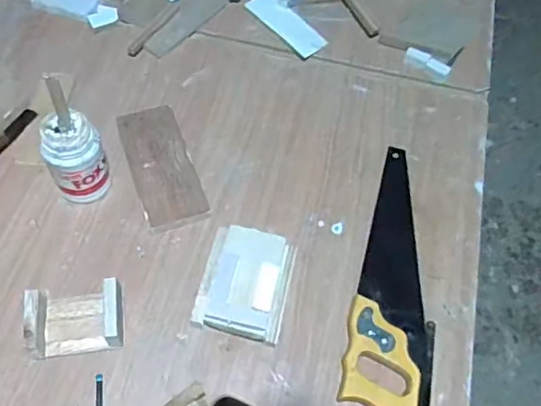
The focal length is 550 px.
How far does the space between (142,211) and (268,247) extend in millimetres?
191

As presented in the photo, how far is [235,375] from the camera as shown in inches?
26.97

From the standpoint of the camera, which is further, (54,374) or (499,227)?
(499,227)

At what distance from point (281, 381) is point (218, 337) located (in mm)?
98

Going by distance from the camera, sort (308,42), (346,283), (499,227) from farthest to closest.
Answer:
(499,227)
(308,42)
(346,283)

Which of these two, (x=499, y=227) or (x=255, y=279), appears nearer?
(x=255, y=279)

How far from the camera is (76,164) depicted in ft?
2.30

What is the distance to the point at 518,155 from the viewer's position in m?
1.74

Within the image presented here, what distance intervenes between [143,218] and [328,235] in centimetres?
26.4

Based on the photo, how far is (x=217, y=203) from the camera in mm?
795

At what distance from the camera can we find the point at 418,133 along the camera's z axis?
0.90 m

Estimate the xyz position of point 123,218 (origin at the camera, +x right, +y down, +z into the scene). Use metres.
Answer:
(-0.210, 0.022, 0.772)

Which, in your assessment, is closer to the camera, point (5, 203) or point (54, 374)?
point (54, 374)

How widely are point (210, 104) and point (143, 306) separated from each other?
353mm

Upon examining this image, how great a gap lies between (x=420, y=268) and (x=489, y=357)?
850 mm

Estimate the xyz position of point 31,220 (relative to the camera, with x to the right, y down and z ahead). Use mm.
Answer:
(-342, 25, 768)

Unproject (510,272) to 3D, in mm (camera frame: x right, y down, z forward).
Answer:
(664, 194, 1582)

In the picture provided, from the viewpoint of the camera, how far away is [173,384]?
67.2 centimetres

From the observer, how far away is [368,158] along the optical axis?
861 mm

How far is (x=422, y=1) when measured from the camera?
1.01 meters

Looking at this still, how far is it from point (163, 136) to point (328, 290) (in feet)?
1.10

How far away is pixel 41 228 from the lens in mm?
763

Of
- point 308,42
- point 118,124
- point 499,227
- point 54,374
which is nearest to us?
point 54,374
